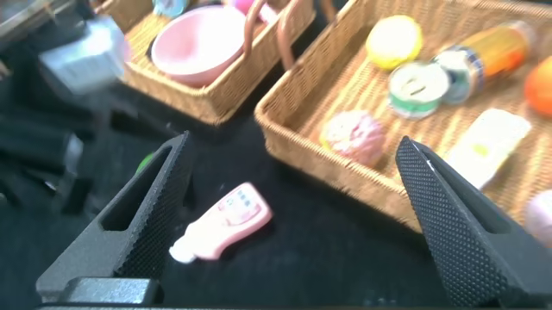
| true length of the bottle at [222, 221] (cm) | 12 |
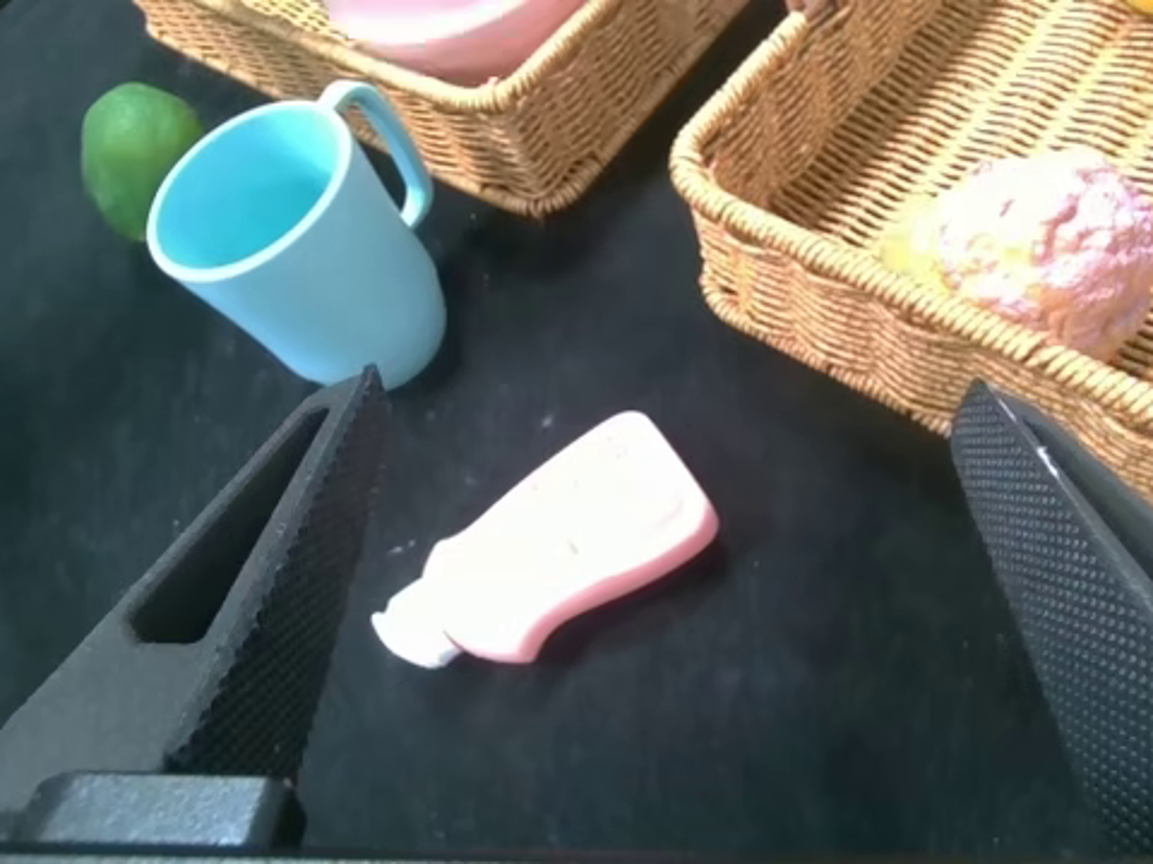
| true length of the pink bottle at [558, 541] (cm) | 11 |
